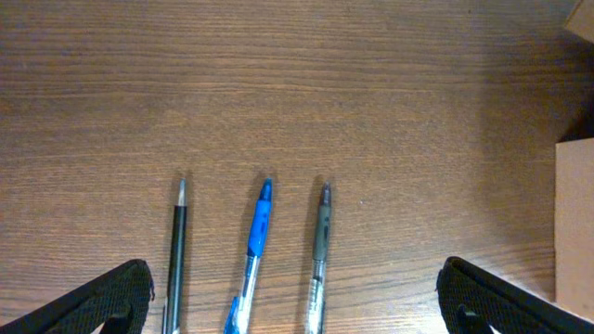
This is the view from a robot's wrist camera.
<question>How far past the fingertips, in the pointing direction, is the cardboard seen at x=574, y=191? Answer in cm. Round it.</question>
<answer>13 cm</answer>
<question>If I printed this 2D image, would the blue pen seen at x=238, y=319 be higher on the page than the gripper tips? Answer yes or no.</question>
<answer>no</answer>
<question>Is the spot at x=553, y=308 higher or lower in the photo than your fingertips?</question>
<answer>lower</answer>
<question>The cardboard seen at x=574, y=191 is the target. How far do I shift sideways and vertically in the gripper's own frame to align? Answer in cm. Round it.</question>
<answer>right by 22 cm; down by 5 cm</answer>
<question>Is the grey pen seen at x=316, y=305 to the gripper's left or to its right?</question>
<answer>right</answer>
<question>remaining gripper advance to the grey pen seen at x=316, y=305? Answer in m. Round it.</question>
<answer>0.08 m</answer>
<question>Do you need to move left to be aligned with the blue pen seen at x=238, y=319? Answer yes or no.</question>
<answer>yes</answer>
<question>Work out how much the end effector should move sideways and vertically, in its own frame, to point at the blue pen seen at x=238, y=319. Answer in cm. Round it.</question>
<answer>left by 4 cm; down by 12 cm</answer>
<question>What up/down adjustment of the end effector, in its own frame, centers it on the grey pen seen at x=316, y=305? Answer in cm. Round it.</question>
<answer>down by 12 cm</answer>
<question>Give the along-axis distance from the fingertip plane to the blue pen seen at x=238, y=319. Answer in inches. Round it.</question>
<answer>3 in</answer>
